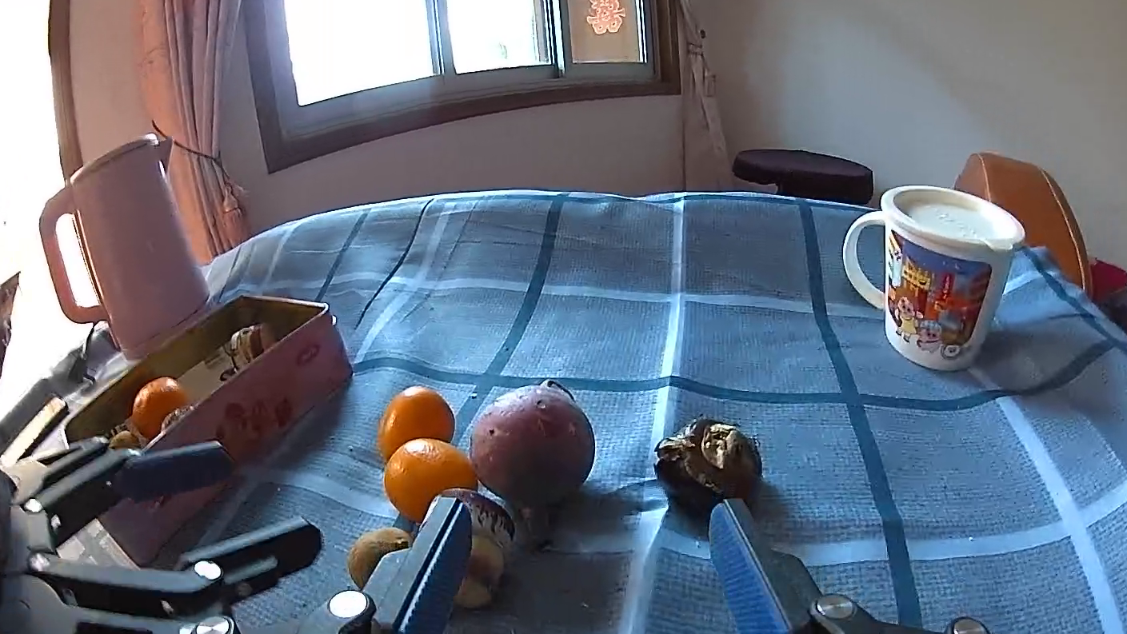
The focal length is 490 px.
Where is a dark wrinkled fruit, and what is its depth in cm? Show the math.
Location: (704, 465)
Endpoints: (667, 489), (752, 441)
Span in the image = √((752 − 667)² + (489 − 441)²) = 98 px
True span ≈ 3.9 cm
Distance from the camera = focal length × true span / span in the image = 490 × 3.9 / 98 = 19.5 cm
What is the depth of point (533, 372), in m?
0.286
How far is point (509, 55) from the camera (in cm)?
147.3
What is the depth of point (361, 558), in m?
0.156
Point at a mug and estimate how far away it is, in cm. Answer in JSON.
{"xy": [949, 241], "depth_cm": 20.6}
